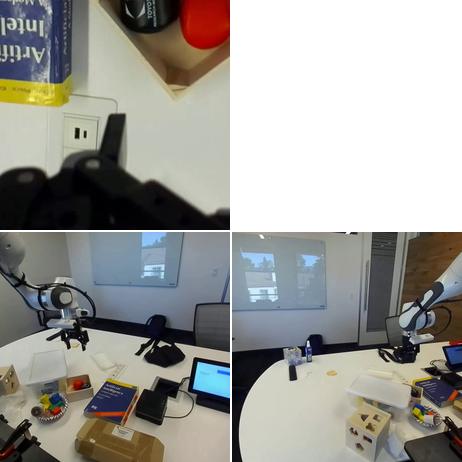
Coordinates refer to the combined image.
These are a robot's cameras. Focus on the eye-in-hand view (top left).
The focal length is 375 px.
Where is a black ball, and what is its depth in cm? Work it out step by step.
Position in the image: (149, 4)
Endpoints: (120, 5), (179, 5)
Apparent span = 179 − 120 = 59 px
Real span ≈ 5.1 cm
Depth = focal length × real span ÷ apparent span = 375 × 5.1 ÷ 59 = 32.4 cm
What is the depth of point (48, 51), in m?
0.347
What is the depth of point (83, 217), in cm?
11.6
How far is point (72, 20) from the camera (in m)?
0.377
